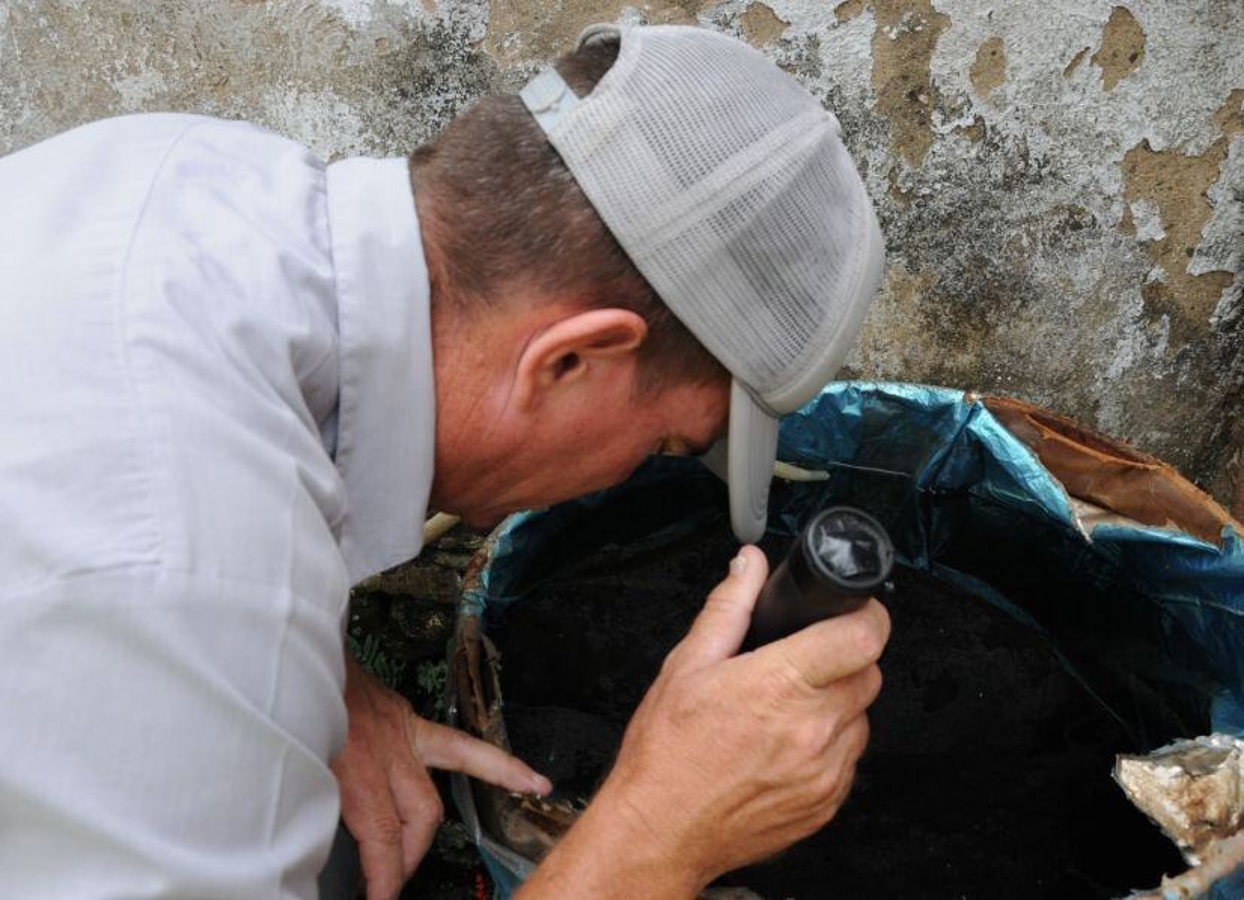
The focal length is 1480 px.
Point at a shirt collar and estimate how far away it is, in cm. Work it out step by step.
Position in the image: (380, 363)
Endpoints: (374, 161), (386, 568)
Size in the image = sqrt((386 - 374)**2 + (568 - 161)**2) = 407 px
Real size ~ 18.7 cm
Depth = focal length * real size / size in the image = 1480 * 18.7 / 407 = 68.0 cm
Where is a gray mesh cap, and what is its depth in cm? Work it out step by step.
Position in the image: (725, 215)
Endpoints: (639, 26), (761, 532)
Size in the image = sqrt((761 - 639)**2 + (532 - 26)**2) = 520 px
Real size ~ 23.4 cm
Depth = focal length * real size / size in the image = 1480 * 23.4 / 520 = 66.6 cm
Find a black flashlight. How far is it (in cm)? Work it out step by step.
Position in the image: (824, 574)
Endpoints: (743, 643), (881, 526)
Size in the image = sqrt((881 - 743)**2 + (643 - 526)**2) = 181 px
Real size ~ 7.7 cm
Depth = focal length * real size / size in the image = 1480 * 7.7 / 181 = 63.0 cm
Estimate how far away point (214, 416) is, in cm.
59.5
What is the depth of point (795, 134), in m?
0.67
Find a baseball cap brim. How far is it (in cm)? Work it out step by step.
Position in the image: (749, 464)
Endpoints: (746, 389), (750, 542)
Size in the image = sqrt((750 - 746)**2 + (542 - 389)**2) = 153 px
Real size ~ 7.7 cm
Depth = focal length * real size / size in the image = 1480 * 7.7 / 153 = 74.5 cm
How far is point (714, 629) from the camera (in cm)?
71.4
